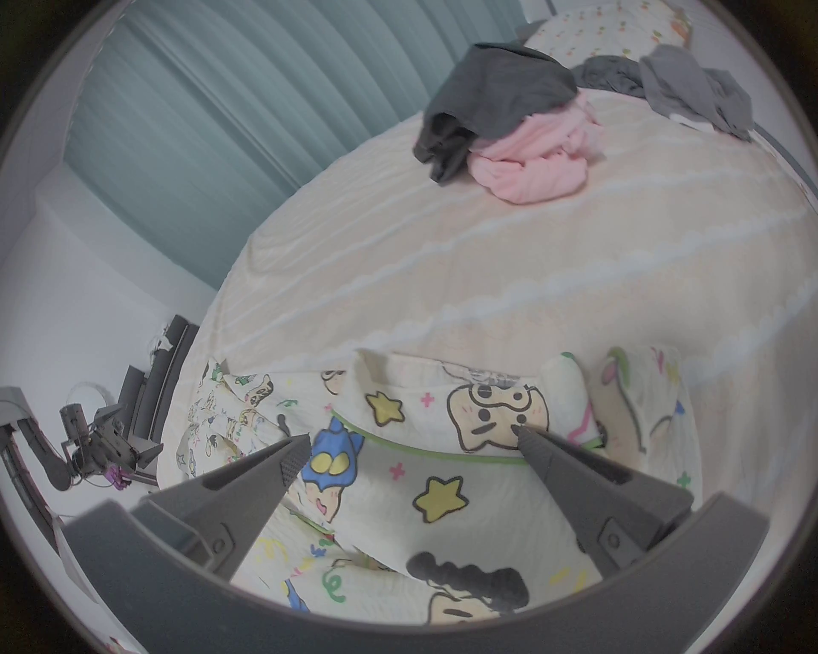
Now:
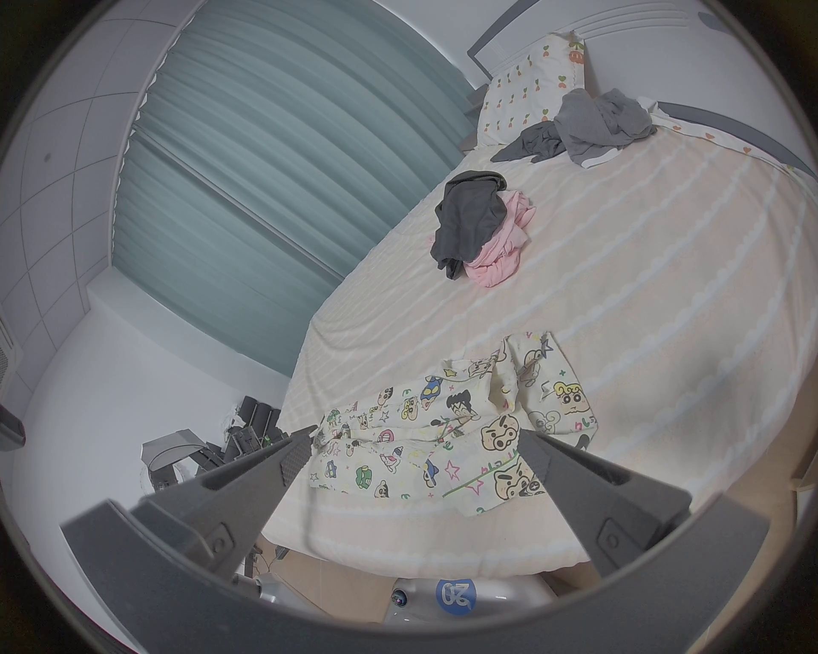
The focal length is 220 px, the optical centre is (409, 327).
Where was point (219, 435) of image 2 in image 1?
[145, 358]
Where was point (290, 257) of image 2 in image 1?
[244, 154]
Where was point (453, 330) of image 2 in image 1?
[417, 271]
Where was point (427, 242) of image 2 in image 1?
[410, 143]
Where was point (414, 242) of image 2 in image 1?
[394, 145]
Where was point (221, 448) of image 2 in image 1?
[145, 372]
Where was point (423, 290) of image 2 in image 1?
[384, 197]
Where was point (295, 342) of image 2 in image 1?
[236, 258]
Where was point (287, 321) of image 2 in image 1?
[230, 232]
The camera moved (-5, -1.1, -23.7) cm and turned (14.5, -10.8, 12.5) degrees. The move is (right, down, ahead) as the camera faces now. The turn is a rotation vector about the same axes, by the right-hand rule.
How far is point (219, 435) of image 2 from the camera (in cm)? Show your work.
Same point in image 1: (145, 358)
Lens distortion: too large to triangulate
Estimated depth ≈ 168.3 cm
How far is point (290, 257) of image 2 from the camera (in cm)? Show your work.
Same point in image 1: (244, 154)
Lens distortion: too large to triangulate
Estimated depth ≈ 161.0 cm
